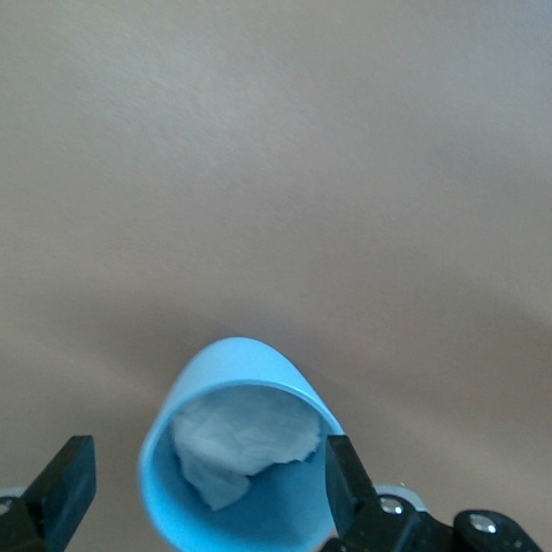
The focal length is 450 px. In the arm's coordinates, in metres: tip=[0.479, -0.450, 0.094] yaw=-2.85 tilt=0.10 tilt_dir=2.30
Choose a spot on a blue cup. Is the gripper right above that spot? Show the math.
Blue cup: at (282, 516)
Spot straight below the gripper: (212, 395)
Gap right in the picture ~ 0.031 m
Gap up in the picture ~ -0.052 m
Picture right, in the arm's axes = (cos(yaw), sin(yaw)) = (cos(-2.85), sin(-2.85)) = (-0.958, -0.287)
Picture up, in the arm's axes = (-sin(yaw), cos(yaw)) = (0.287, -0.958)
Move = gap right * picture right + gap up * picture up = 0.031 * (-0.958, -0.287) + (-0.052) * (0.287, -0.958) = (-0.045, 0.041) m
New position = tip + move = (0.479, -0.450) + (-0.045, 0.041) = (0.434, -0.409) m
Length of the move = sqrt((-0.045)**2 + 0.041**2) = 0.061 m
Lined up (within 0.02 m)? 0.061 >= 0.02, so no
